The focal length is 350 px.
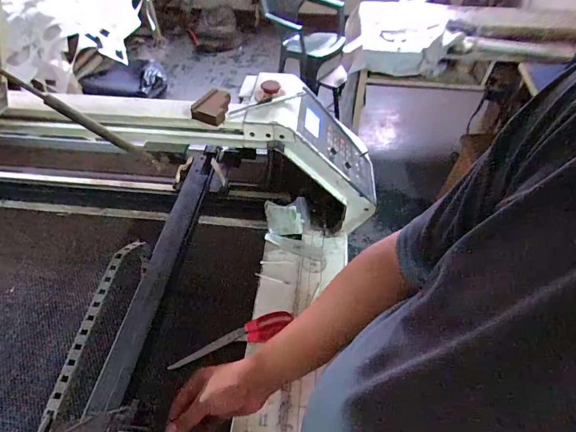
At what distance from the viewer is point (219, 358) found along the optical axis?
657mm

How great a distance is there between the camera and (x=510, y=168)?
282 millimetres

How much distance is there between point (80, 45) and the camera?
191.1 centimetres

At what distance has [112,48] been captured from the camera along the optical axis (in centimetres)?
216.8

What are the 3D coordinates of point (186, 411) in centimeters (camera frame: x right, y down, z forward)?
(-14.2, 27.4, 49.7)

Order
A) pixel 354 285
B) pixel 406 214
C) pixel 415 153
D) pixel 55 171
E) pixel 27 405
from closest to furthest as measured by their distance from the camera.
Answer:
pixel 354 285
pixel 27 405
pixel 55 171
pixel 406 214
pixel 415 153

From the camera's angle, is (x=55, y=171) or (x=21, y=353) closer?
(x=21, y=353)

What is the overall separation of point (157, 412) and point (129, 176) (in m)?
0.576

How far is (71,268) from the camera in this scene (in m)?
0.775

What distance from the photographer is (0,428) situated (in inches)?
22.90

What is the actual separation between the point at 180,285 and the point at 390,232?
1494 millimetres

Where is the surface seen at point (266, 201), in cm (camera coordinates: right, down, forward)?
(-4.8, -3.2, 79.4)

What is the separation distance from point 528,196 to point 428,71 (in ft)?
6.208

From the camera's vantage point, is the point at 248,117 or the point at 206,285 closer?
the point at 248,117

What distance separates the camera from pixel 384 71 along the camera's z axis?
184.5 cm

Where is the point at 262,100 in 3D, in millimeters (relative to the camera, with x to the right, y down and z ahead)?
(-50, -222, 680)

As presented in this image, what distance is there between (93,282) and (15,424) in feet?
0.859

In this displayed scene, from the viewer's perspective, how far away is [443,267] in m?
0.294

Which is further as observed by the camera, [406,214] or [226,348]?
[406,214]

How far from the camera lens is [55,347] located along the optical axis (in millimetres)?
665

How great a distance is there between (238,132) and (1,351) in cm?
60.4

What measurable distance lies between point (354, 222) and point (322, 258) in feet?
0.378

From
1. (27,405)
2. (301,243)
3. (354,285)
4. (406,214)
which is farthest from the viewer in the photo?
(406,214)
